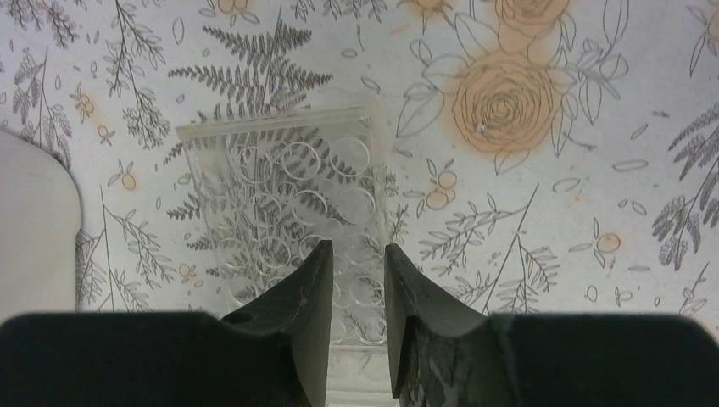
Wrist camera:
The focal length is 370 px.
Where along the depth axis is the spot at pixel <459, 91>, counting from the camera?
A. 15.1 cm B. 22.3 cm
A
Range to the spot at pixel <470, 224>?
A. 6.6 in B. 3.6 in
A
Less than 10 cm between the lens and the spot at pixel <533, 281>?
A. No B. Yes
A
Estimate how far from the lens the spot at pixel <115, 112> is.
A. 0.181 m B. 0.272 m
A
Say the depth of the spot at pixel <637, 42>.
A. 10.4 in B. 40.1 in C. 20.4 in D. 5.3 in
D
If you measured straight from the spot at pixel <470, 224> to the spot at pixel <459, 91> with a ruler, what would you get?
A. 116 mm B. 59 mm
B
